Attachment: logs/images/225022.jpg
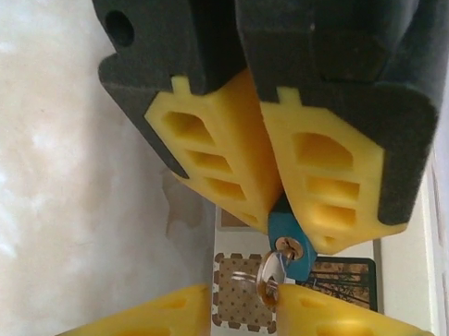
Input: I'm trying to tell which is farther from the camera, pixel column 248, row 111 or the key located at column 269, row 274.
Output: key located at column 269, row 274
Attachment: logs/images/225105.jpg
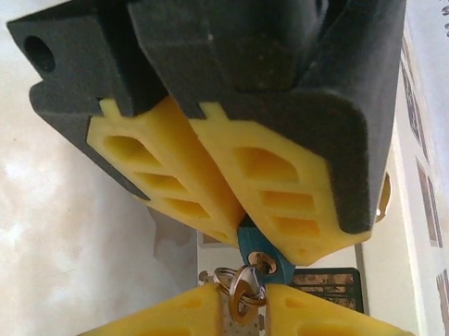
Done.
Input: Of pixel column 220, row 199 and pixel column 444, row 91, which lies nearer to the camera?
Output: pixel column 220, row 199
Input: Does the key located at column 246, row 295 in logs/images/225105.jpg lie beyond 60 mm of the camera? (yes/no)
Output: Yes.
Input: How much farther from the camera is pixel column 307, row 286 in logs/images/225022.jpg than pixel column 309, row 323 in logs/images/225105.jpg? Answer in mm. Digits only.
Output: 59
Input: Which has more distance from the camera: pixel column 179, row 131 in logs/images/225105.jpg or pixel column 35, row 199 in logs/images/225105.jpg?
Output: pixel column 35, row 199 in logs/images/225105.jpg
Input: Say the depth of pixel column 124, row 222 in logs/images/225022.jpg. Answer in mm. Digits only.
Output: 187
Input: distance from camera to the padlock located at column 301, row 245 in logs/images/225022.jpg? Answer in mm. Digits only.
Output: 95
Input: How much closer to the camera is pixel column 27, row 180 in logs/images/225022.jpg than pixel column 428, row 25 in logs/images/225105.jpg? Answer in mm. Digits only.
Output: 375
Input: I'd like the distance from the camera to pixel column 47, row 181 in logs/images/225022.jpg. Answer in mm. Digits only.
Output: 166
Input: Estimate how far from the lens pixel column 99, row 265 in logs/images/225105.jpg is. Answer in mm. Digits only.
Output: 178
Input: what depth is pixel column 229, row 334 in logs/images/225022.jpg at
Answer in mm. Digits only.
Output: 140
